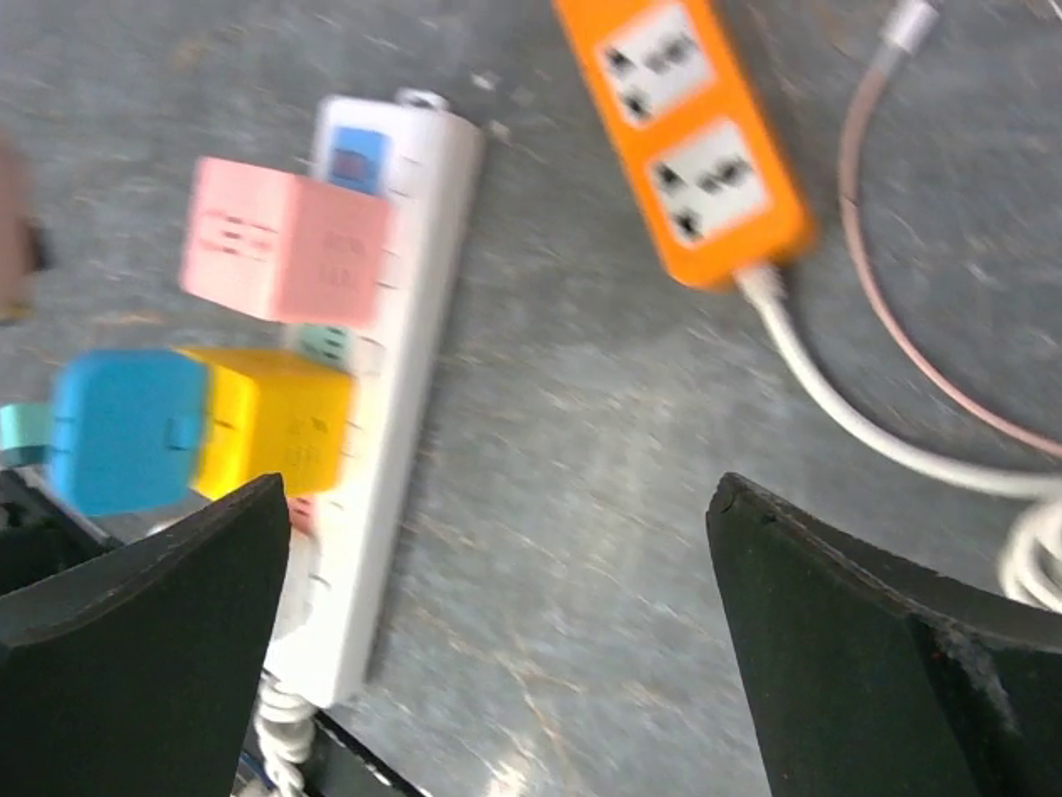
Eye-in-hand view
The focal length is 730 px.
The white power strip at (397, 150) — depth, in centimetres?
About 32.7 centimetres.
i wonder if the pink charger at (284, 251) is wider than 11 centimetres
no
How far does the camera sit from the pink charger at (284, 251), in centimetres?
28.6 centimetres from the camera.
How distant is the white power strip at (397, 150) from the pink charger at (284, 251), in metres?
Estimated: 0.078 metres.
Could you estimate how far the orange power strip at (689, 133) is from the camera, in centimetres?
About 25.6 centimetres.
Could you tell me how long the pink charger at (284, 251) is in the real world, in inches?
I make the pink charger at (284, 251) about 3.3 inches.
